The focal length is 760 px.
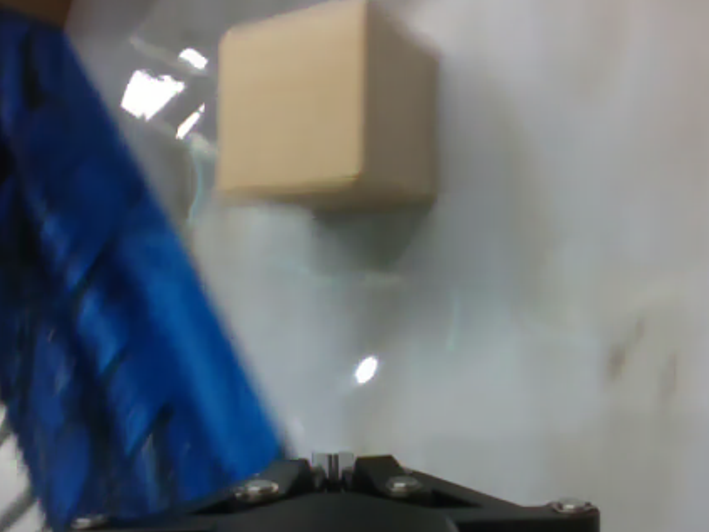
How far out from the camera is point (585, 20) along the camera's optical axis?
267mm

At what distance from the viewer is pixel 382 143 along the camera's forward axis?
25.4cm

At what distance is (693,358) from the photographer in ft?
0.794

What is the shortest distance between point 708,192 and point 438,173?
0.310ft

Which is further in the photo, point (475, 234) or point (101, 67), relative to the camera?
point (101, 67)

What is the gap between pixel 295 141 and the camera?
254 mm

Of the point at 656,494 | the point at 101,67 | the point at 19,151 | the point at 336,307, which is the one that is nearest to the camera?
the point at 656,494

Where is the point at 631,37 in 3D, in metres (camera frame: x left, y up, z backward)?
(-0.094, 0.077, -0.259)

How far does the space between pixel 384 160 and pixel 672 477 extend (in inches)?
5.39

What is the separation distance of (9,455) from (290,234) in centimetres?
21.1

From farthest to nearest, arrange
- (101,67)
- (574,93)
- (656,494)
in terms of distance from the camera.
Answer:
(101,67) → (574,93) → (656,494)

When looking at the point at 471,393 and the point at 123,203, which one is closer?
the point at 471,393

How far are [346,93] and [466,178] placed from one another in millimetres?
65

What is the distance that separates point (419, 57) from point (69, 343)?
0.684 feet

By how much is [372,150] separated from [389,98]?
25mm

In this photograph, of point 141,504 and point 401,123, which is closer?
point 401,123

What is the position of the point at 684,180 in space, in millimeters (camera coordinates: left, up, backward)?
(-107, 28, -247)

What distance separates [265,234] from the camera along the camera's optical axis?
33.4cm

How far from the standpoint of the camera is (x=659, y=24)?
0.254 metres

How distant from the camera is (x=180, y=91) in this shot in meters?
0.367

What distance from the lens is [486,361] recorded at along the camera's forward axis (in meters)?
0.277

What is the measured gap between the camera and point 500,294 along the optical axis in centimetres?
27.6

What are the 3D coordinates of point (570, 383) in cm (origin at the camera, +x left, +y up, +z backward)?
(-7.4, -4.0, -26.1)
